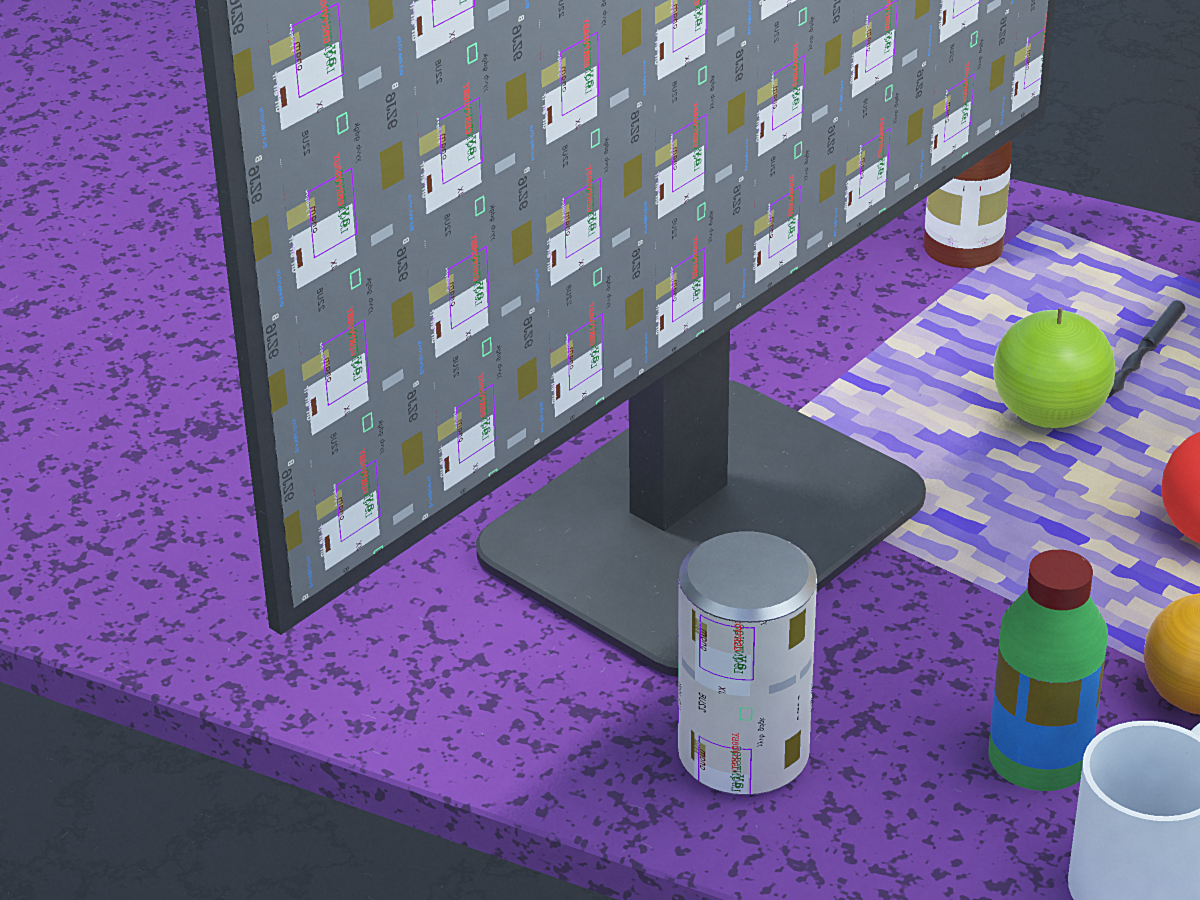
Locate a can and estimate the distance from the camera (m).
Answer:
(745, 662), 1.284 m

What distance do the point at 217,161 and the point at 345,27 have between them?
0.078 m

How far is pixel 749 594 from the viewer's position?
1277 mm

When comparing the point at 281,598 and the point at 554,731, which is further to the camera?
the point at 554,731

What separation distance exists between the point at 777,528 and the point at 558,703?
17.6 cm

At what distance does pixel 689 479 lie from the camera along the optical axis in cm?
149.1

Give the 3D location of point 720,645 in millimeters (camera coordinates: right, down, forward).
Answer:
(57, 93, 1281)

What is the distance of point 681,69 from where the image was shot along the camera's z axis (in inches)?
51.62

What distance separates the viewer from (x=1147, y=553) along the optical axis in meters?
1.487

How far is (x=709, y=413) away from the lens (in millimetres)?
1479

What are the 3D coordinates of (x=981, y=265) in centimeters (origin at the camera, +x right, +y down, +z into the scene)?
(24.2, -11.7, 171.5)

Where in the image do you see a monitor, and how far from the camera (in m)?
[570,268], 1.308 m

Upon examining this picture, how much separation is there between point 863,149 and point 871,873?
405 millimetres

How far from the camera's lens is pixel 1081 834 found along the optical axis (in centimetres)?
125.8

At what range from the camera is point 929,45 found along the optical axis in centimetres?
147.9

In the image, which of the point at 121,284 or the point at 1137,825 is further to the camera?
the point at 121,284

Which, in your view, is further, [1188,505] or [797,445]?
[797,445]

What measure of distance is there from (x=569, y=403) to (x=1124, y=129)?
2.066 m

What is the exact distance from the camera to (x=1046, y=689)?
1.301 m
